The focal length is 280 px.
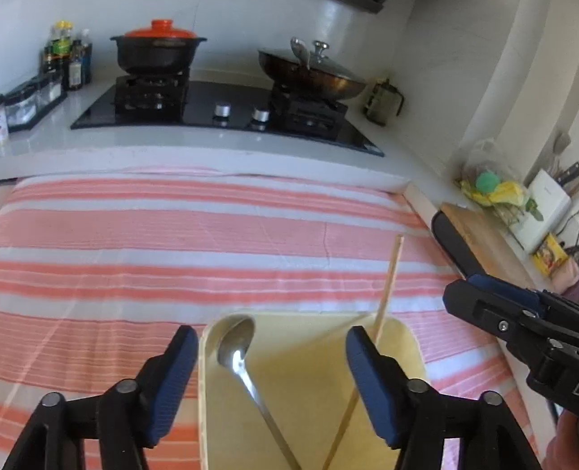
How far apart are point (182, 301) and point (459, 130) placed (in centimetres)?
87.6

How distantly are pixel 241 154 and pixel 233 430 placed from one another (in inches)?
17.03

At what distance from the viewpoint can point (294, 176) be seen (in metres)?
0.552

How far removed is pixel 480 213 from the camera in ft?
2.205

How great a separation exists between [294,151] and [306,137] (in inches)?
3.65

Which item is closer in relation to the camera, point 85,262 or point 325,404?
point 325,404

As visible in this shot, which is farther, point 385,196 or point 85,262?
point 385,196

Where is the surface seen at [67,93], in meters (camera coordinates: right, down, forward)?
(-0.636, -0.442, 0.540)

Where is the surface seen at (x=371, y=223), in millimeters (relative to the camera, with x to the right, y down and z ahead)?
(160, -25, 529)

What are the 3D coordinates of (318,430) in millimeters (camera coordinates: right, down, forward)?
(32, 190, 222)

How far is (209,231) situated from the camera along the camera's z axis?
0.384 metres

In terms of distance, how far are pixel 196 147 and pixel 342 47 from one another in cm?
81.0

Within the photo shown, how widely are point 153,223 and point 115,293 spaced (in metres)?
0.128

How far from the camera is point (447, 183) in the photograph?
759 millimetres

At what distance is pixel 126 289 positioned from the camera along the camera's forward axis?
0.276 m

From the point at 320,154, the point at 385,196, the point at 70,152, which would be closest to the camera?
the point at 70,152

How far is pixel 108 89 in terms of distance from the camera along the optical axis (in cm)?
59.9

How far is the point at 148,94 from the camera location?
54.8 cm

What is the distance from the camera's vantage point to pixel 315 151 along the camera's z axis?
0.574m

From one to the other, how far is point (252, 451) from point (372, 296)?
0.875 feet

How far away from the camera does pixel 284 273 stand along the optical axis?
14.56 inches

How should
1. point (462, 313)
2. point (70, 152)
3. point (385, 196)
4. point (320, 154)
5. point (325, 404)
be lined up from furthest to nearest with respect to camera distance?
point (385, 196) → point (320, 154) → point (70, 152) → point (325, 404) → point (462, 313)

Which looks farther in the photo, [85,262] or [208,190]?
[208,190]
